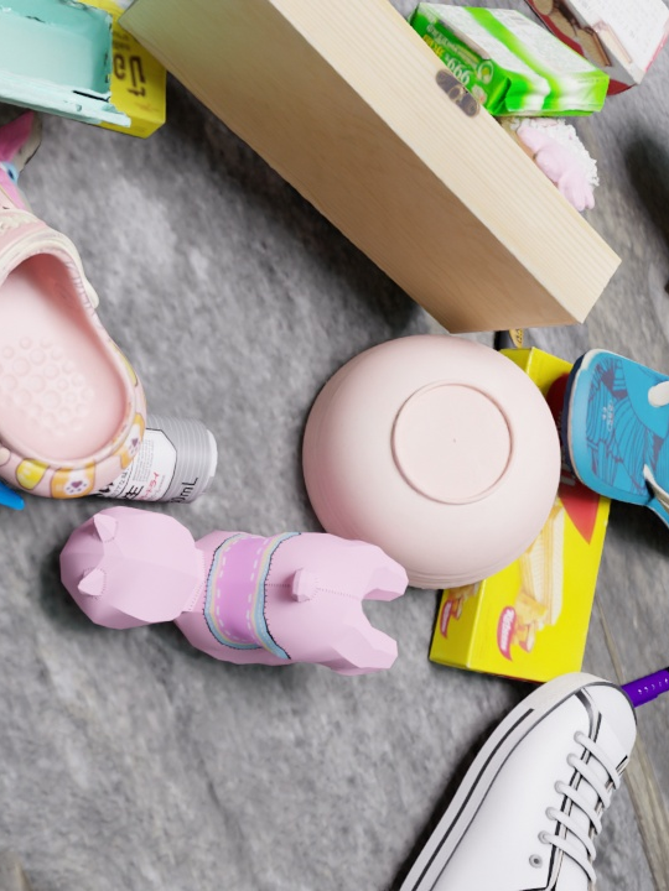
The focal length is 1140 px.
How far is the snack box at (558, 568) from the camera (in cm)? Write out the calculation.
Opposite edges: (562, 358), (501, 677)
Physical span ≈ 20.4 cm
Apparent span = √((562 − 501)² + (677 − 358)²) = 325 px
Distance = focal length × physical span / apparent span = 1140 × 20.4 / 325 = 71.6 cm
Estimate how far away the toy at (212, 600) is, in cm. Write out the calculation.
Opposite edges: (61, 552), (398, 595)
Physical span ≈ 16.7 cm
Apparent span = √((398 − 61)² + (595 − 552)²) = 340 px
Distance = focal length × physical span / apparent span = 1140 × 16.7 / 340 = 56.0 cm
